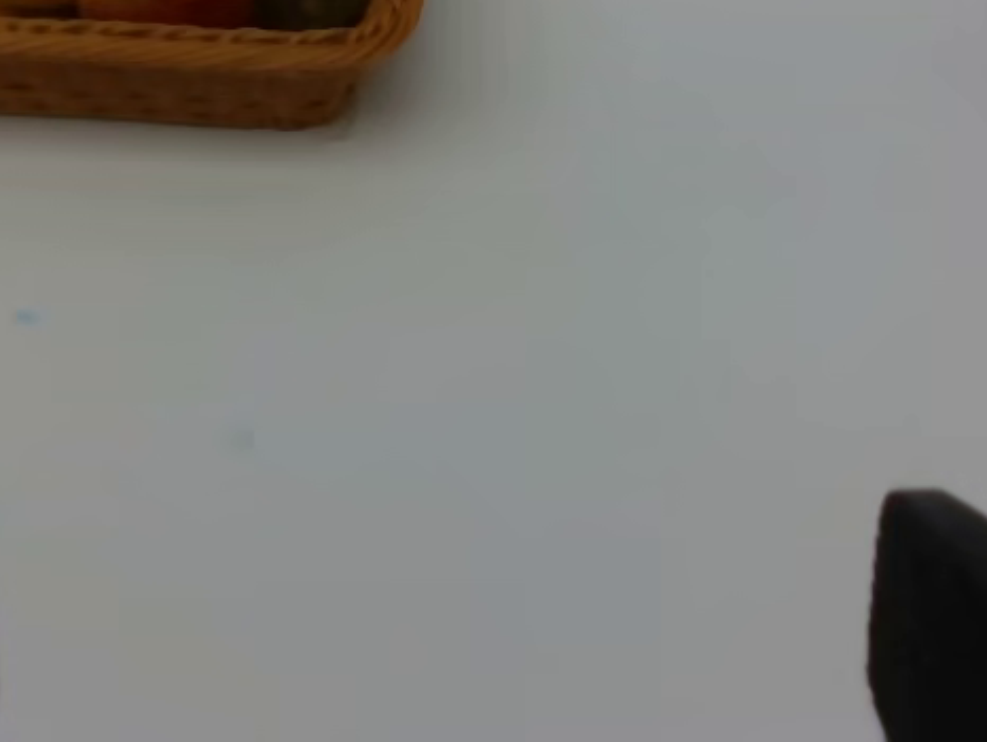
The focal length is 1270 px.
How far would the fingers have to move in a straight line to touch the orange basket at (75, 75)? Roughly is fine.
about 435 millimeters
